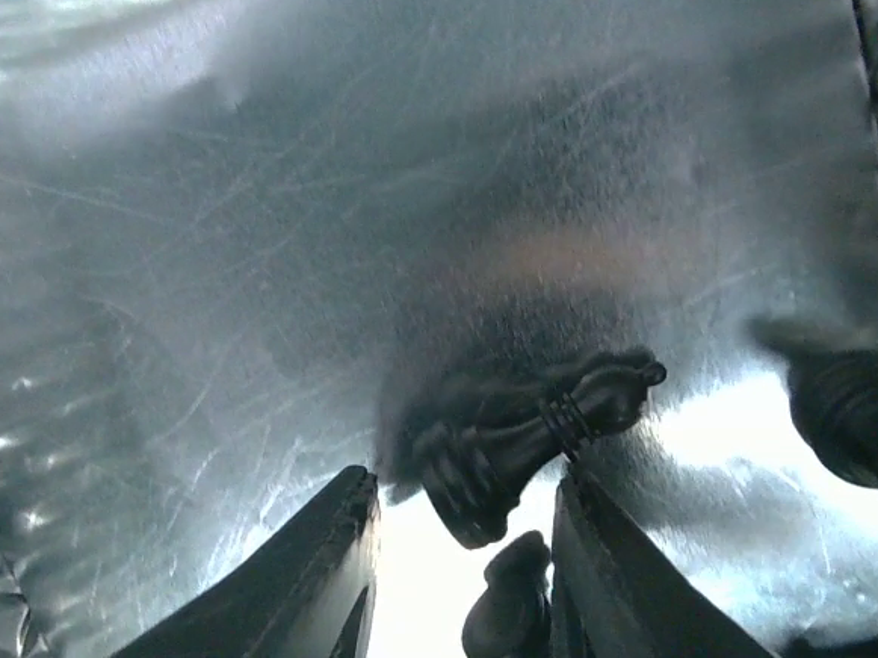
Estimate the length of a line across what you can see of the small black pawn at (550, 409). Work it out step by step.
Actual span: about 3.8 cm
Opposite edges: (435, 510), (613, 356)
Apparent span = sqrt((613 - 435)^2 + (510 - 356)^2) = 235 px
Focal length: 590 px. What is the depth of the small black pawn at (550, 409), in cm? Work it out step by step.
Distance = focal length * actual span / apparent span = 590 * 3.8 / 235 = 9.5 cm
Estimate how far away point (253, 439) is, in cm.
10.5
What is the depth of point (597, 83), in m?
0.08
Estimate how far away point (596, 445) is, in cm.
9.3
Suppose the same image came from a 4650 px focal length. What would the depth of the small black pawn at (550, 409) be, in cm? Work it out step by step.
Distance = focal length * actual span / apparent span = 4650 * 3.8 / 235 = 75.2 cm
